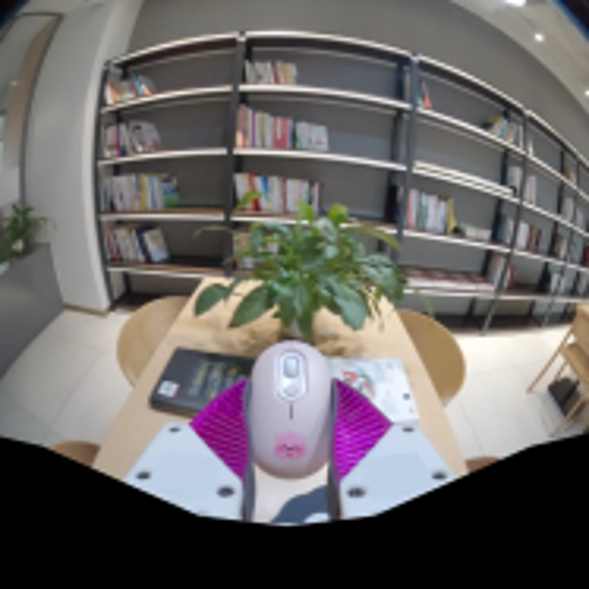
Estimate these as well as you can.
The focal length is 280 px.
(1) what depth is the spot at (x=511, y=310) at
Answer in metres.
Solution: 2.320 m
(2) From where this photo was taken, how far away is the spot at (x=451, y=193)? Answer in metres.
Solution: 1.808 m
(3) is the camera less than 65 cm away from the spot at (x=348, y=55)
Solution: No
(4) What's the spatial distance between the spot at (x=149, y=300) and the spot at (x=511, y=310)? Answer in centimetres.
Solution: 370.9 cm
